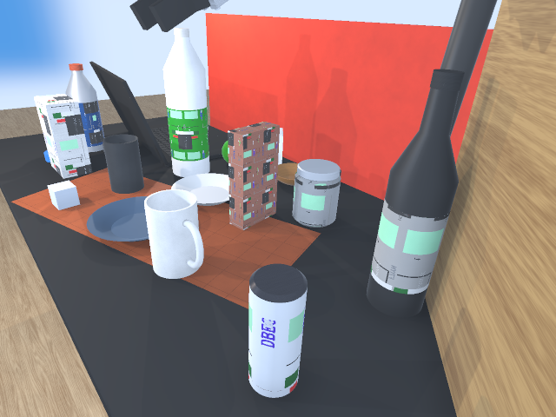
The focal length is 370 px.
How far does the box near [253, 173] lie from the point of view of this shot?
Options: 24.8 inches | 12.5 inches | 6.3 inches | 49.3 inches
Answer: 24.8 inches
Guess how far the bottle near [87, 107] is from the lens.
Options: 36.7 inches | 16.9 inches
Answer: 36.7 inches
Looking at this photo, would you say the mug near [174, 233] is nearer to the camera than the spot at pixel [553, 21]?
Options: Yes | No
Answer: No
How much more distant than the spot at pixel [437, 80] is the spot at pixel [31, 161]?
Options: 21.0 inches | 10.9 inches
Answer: 21.0 inches
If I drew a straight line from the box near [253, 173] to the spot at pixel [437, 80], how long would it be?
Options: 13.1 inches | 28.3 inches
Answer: 13.1 inches
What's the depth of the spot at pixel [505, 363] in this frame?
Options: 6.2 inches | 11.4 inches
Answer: 11.4 inches
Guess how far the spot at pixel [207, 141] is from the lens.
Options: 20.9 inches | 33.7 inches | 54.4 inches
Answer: 33.7 inches
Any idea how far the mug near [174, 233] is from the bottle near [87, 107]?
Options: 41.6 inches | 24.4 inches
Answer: 24.4 inches
